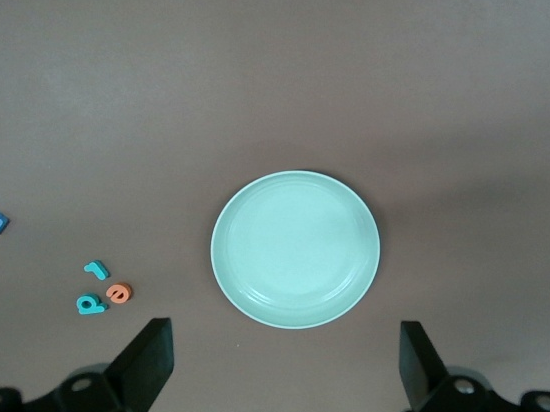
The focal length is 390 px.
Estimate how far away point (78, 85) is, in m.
0.426
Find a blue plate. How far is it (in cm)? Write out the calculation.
Position in the image: (296, 239)
Edge pixels: (211, 250), (379, 250)
Size in pixels = 379 - 211 = 168 px
Physical size: about 19.8 cm
Depth = focal length * physical size / size in pixels = 390 * 19.8 / 168 = 46.0 cm
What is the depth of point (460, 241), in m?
0.490
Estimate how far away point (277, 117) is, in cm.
44.4
